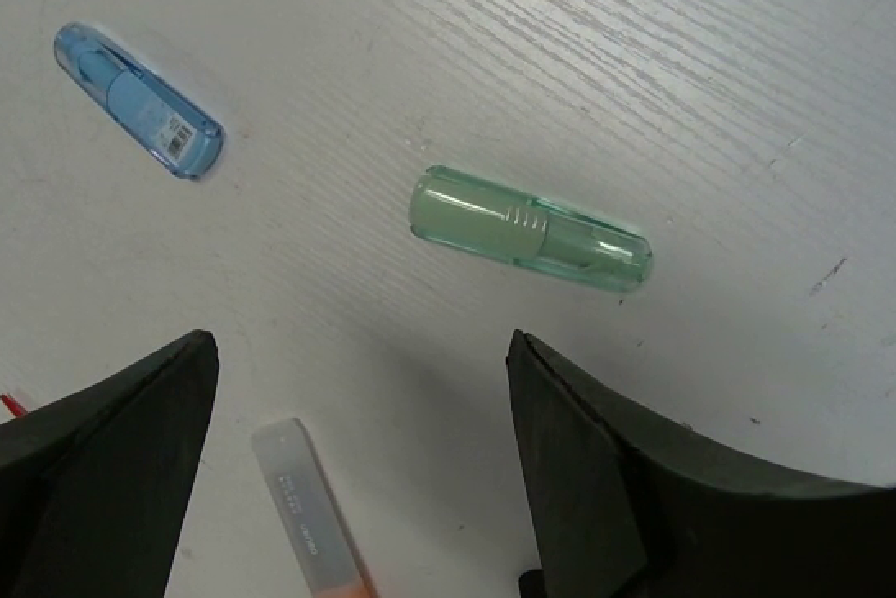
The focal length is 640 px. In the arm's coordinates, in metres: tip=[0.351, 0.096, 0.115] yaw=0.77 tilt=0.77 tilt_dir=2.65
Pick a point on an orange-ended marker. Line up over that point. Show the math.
Orange-ended marker: at (339, 587)
Where the gripper would land: (449, 280)
Gap right in the picture ≈ -0.043 m
Gap up in the picture ≈ -0.133 m
Picture right, in the arm's axes = (cos(yaw), sin(yaw)) = (cos(0.77), sin(0.77)) = (0.718, 0.696)
Picture up, in the arm's axes = (-sin(yaw), cos(yaw)) = (-0.696, 0.718)
Move = gap right × picture right + gap up × picture up = -0.043 × (0.718, 0.696) + (-0.133) × (-0.696, 0.718) = (0.062, -0.125) m
Goal = tip + move = (0.351, 0.096) + (0.062, -0.125) = (0.413, -0.029) m
Length of the move = √(0.062² + (-0.125)²) = 0.140 m
Already lined up (within 0.02 m)? 0.140 ≥ 0.02, so no
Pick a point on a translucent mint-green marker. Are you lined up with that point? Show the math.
Translucent mint-green marker: at (470, 213)
Where the gripper would land: (449, 280)
Gap right in the picture ≈ 0.009 m
Gap up in the picture ≈ 0.026 m
Picture right, in the arm's axes = (cos(yaw), sin(yaw)) = (cos(0.77), sin(0.77)) = (0.718, 0.696)
Picture up, in the arm's axes = (-sin(yaw), cos(yaw)) = (-0.696, 0.718)
Move = gap right × picture right + gap up × picture up = 0.009 × (0.718, 0.696) + 0.026 × (-0.696, 0.718) = (-0.012, 0.025) m
Goal = tip + move = (0.351, 0.096) + (-0.012, 0.025) = (0.339, 0.121) m
Length of the move = √((-0.012)² + 0.025²) = 0.028 m
Lined up (within 0.02 m)? 0.028 ≥ 0.02, so no
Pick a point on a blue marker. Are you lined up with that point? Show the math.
Blue marker: at (156, 115)
Where the gripper would land: (449, 280)
Gap right in the picture ≈ -0.119 m
Gap up in the picture ≈ 0.063 m
Picture right, in the arm's axes = (cos(yaw), sin(yaw)) = (cos(0.77), sin(0.77)) = (0.718, 0.696)
Picture up, in the arm's axes = (-sin(yaw), cos(yaw)) = (-0.696, 0.718)
Move = gap right × picture right + gap up × picture up = -0.119 × (0.718, 0.696) + 0.063 × (-0.696, 0.718) = (-0.129, -0.038) m
Goal = tip + move = (0.351, 0.096) + (-0.129, -0.038) = (0.222, 0.058) m
Length of the move = √((-0.129)² + (-0.038)²) = 0.134 m
Lined up (within 0.02 m)? 0.134 ≥ 0.02, so no
